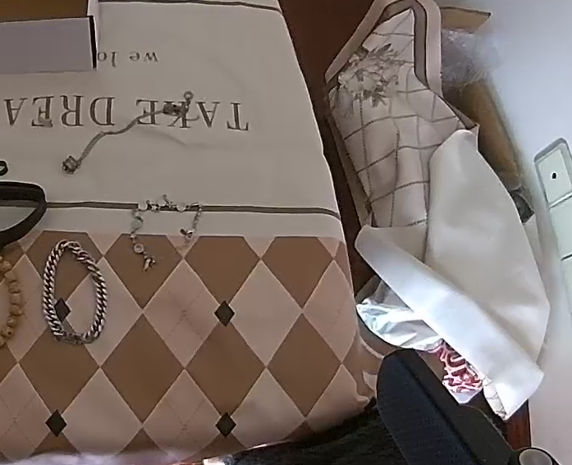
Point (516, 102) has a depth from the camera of 859 mm.
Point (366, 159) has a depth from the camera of 794 mm.
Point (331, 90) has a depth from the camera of 828 mm.
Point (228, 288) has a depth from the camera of 381 mm.
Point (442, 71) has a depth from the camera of 882 mm.
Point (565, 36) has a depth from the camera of 712 mm.
